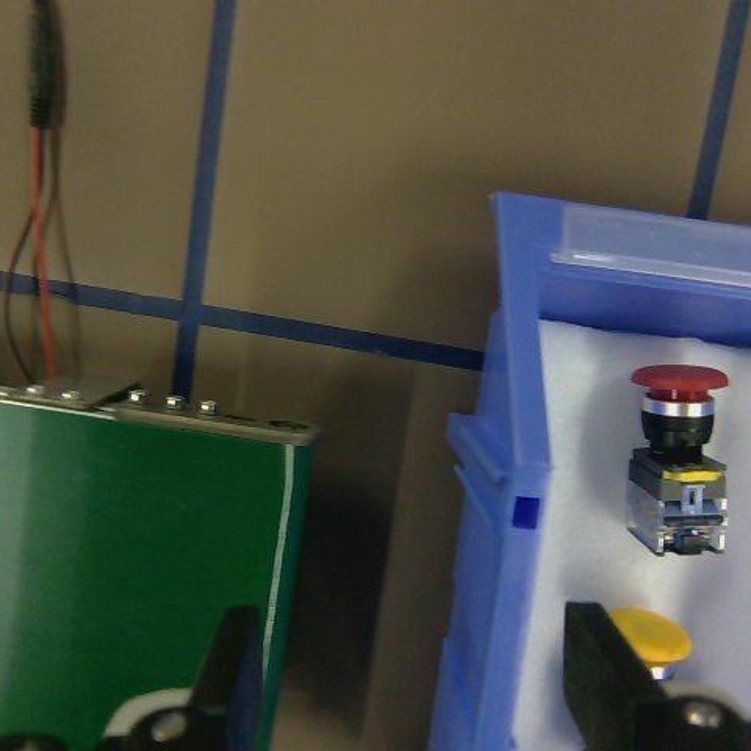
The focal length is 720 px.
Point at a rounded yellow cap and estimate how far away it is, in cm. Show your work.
Position in the image: (657, 640)
Edges: (636, 609), (675, 660)
Size in the image = √((675 − 636)² + (660 − 609)²) = 64 px
Actual size ≈ 3.1 cm
Distance = focal length × actual size ÷ size in the image = 720 × 3.1 ÷ 64 = 34.9 cm
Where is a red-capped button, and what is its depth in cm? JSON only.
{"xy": [668, 382], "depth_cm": 31.4}
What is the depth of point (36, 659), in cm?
29.8
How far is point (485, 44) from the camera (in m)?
0.33
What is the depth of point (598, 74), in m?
0.33
